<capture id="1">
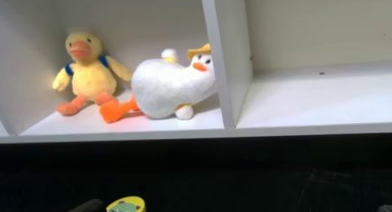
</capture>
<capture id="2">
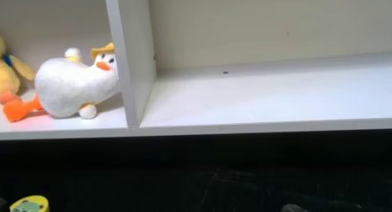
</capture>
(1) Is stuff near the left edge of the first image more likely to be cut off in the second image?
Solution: yes
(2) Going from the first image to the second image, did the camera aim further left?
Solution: no
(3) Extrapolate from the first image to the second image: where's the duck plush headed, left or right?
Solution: left
